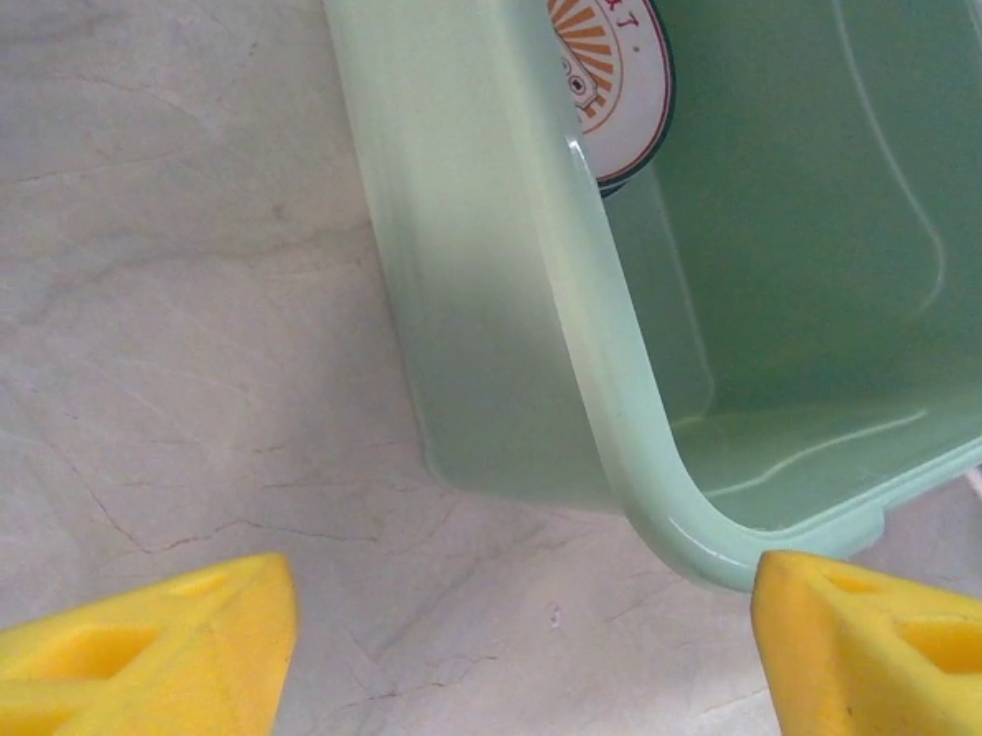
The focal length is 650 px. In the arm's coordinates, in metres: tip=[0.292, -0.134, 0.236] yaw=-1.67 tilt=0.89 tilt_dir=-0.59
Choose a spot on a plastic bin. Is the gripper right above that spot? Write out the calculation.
Plastic bin: pixel (801, 322)
Going straight down, the gripper lands at: (264, 559)
Offset right in the picture: about 0.258 m
Offset up in the picture: about 0.124 m
Picture right, in the arm's axes = (cos(yaw), sin(yaw)) = (cos(-1.67), sin(-1.67)) = (-0.099, -0.995)
Picture up, in the arm's axes = (-sin(yaw), cos(yaw)) = (0.995, -0.099)
Move = offset right * picture right + offset up * picture up = 0.258 * (-0.099, -0.995) + 0.124 * (0.995, -0.099) = (0.098, -0.269) m
Goal = tip + move = (0.292, -0.134) + (0.098, -0.269) = (0.390, -0.403) m
Length of the move = sqrt(0.098^2 + (-0.269)^2) = 0.286 m
Lined up (within 0.02 m)? 0.286 >= 0.02, so no
